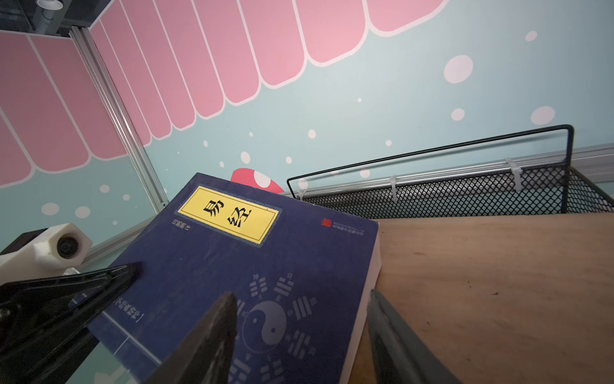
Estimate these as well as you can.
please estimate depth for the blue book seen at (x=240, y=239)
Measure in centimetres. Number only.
16.4
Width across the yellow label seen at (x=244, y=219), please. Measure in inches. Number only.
1.2
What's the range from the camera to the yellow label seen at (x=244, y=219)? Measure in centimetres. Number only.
17.6
